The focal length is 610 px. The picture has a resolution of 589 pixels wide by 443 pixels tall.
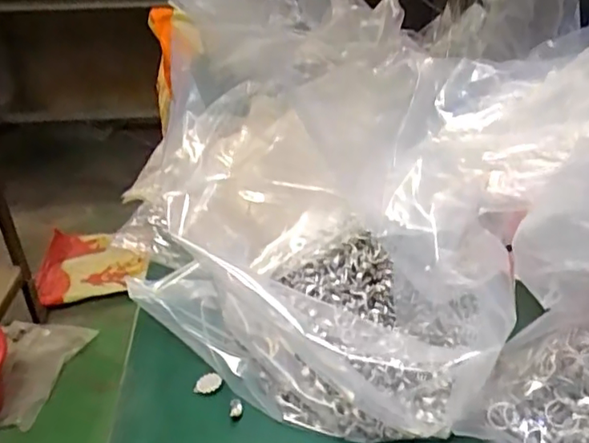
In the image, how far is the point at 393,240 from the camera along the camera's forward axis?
0.458 m

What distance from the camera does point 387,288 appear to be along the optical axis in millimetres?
536

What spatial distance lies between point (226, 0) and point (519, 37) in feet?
1.585

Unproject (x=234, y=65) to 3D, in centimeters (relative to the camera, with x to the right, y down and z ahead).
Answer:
(-10.5, -27.4, 109.8)

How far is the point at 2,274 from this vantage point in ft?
5.210

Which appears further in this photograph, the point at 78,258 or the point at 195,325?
the point at 78,258

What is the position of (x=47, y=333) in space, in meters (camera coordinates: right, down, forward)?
(-0.680, 0.311, 1.716)

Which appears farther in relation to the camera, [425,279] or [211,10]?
[211,10]

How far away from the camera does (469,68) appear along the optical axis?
0.526 metres

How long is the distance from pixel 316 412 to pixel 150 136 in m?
2.137

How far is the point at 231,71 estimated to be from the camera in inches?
43.87

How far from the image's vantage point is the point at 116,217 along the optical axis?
2.110m

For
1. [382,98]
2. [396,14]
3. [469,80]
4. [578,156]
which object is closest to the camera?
[578,156]

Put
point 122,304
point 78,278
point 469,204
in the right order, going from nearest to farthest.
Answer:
1. point 469,204
2. point 122,304
3. point 78,278

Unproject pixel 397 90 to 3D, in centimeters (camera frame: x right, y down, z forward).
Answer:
(10.7, -13.5, 63.0)

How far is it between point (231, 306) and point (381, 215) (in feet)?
0.449

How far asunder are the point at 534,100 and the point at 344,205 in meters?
0.203

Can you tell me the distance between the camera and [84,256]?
2.033 m

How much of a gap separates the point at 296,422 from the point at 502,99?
1.052 feet

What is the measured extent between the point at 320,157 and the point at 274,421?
28.6 cm

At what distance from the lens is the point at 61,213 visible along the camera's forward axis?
218.3 centimetres

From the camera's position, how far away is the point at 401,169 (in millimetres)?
509

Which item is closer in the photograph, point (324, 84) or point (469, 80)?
point (469, 80)
